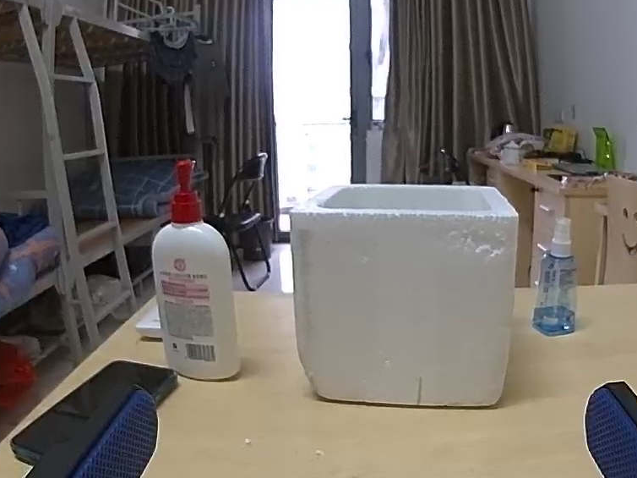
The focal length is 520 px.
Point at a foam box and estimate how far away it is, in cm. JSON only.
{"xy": [405, 273], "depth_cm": 39.3}
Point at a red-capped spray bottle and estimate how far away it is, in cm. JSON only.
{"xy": [194, 277], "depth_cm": 43.6}
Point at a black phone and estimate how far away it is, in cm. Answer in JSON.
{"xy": [77, 407], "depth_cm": 37.3}
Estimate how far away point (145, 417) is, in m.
0.10
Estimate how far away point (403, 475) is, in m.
0.33
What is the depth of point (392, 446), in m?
0.36
